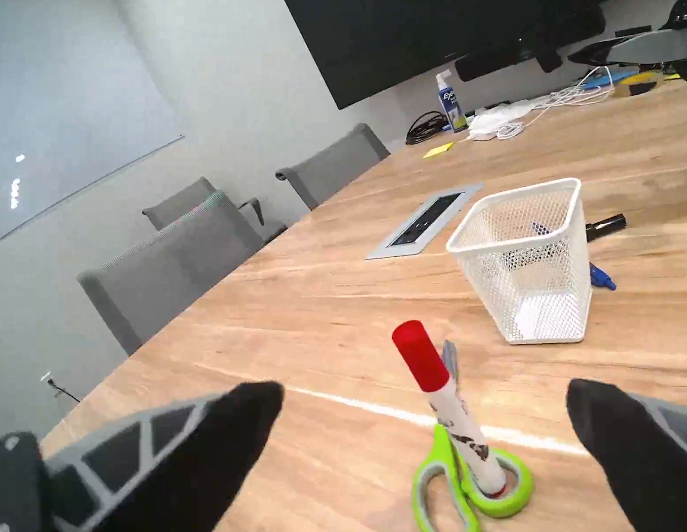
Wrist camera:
Relative to the camera, pixel column 665, row 496 sits at a depth of 6 centimeters.
The 3D distance between pixel column 509, row 167 and pixel column 640, row 285 comes to 49 centimeters.
In camera coordinates, pixel column 509, row 167 has a depth of 78 centimeters.
Pixel column 234, row 97 lies at a distance from pixel column 77, row 314 of about 142 centimeters.
Of the two, pixel column 640, row 285 and pixel column 462, row 411, the one nearest the camera is pixel column 462, row 411.
